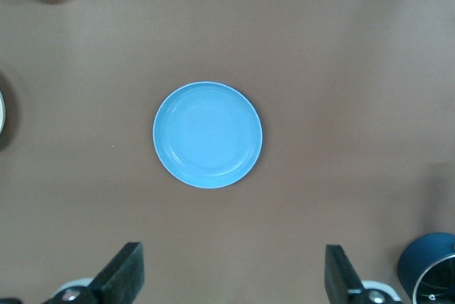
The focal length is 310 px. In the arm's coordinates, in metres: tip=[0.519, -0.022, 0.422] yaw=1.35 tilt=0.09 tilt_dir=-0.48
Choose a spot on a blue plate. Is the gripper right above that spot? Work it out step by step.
Blue plate: at (208, 130)
Where the gripper would land: (254, 125)
Gap right in the picture ~ -0.087 m
Gap up in the picture ~ -0.009 m
Picture right, in the arm's axes = (cos(yaw), sin(yaw)) = (cos(1.35), sin(1.35)) = (0.219, 0.976)
Picture up, in the arm's axes = (-sin(yaw), cos(yaw)) = (-0.976, 0.219)
Move = gap right * picture right + gap up * picture up = -0.087 * (0.219, 0.976) + (-0.009) * (-0.976, 0.219) = (-0.010, -0.087) m
Goal = tip + move = (0.519, -0.022) + (-0.010, -0.087) = (0.509, -0.109) m
Length of the move = sqrt((-0.010)**2 + (-0.087)**2) = 0.088 m
Lined up (within 0.02 m)? 0.088 >= 0.02, so no
